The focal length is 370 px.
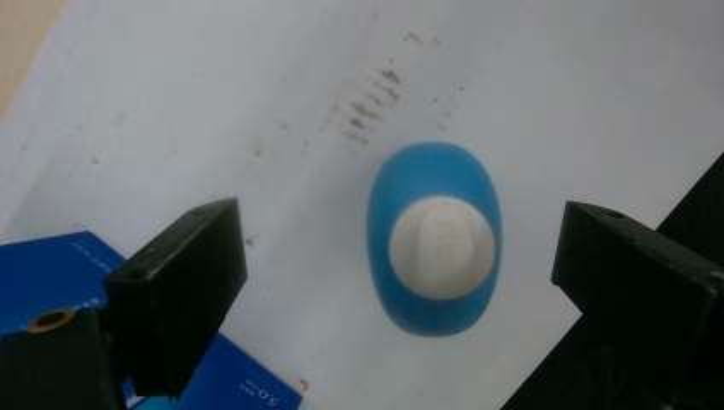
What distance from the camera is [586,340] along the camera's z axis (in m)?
0.30

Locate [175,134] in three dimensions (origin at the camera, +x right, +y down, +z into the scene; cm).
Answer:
(-15.9, -6.1, 31.4)

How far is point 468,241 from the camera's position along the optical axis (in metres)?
0.11

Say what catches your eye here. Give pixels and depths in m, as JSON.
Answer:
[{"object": "bottle", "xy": [434, 245], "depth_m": 0.107}]

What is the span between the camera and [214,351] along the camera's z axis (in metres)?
0.30

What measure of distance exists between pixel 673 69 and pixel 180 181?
1.307 feet

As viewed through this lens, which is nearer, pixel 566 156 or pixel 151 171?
pixel 566 156

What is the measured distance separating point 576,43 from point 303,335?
1.050 feet

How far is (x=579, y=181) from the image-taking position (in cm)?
28.7

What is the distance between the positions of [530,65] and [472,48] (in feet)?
0.15

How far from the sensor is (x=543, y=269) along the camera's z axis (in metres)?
0.30

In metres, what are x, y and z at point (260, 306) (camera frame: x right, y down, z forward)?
(-0.089, 0.088, 0.323)

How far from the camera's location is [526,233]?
295 millimetres

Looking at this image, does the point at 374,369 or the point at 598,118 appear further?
the point at 374,369

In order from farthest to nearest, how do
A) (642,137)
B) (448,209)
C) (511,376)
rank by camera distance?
(511,376) > (642,137) > (448,209)

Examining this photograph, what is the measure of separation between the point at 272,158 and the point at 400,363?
20.5 centimetres

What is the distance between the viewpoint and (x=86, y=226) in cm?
33.1

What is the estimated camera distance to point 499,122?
28.8 cm
